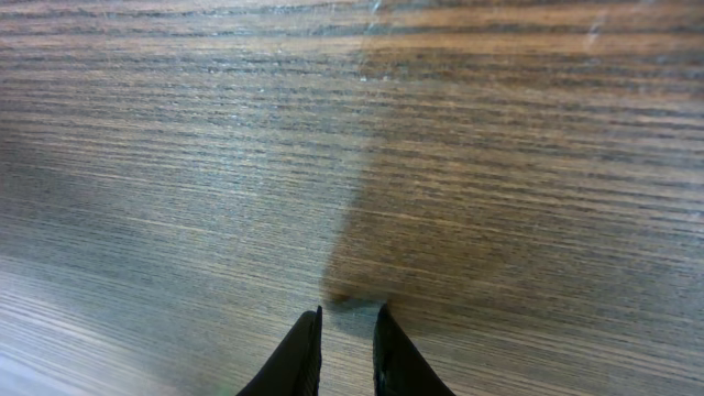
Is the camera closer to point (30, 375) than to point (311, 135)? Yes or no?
No
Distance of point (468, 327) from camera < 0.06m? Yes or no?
No
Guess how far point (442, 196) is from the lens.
0.066m
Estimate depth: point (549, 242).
0.065m
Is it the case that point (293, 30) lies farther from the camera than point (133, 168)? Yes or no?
No
